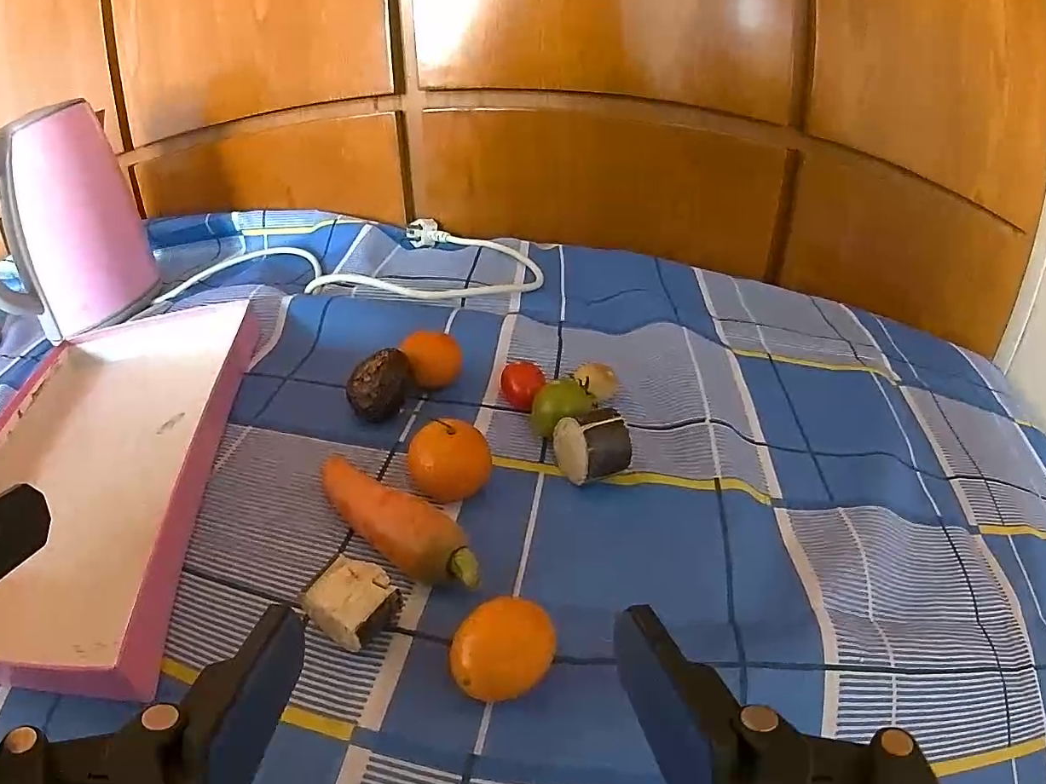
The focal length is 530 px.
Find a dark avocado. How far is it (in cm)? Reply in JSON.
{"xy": [376, 385], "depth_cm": 28.2}
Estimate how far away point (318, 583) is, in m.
0.181
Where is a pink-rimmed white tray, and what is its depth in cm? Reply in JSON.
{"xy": [197, 487], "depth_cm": 23.9}
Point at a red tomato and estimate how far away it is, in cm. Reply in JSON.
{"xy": [521, 383], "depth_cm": 29.2}
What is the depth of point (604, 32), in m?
0.334
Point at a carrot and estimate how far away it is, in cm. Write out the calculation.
Pixel: (397, 521)
Endpoints: (377, 551), (420, 497)
Size in pixels = sqrt((420 - 377)^2 + (551 - 497)^2) = 69 px
Physical size: about 2.8 cm
Distance = focal length * physical size / size in pixels = 530 * 2.8 / 69 = 21.5 cm
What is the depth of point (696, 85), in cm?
34.7
